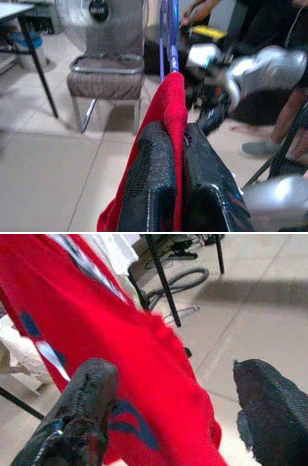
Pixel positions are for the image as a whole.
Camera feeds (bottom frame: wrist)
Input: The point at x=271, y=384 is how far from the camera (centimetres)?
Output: 7.3 centimetres
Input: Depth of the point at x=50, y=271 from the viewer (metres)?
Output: 0.180 metres
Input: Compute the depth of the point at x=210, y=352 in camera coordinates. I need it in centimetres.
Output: 108.8 centimetres
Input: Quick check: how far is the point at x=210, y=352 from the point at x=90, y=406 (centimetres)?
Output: 106.0 centimetres
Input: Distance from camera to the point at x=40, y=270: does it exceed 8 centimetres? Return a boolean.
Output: true
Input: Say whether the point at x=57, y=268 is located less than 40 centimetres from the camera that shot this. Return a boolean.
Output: true
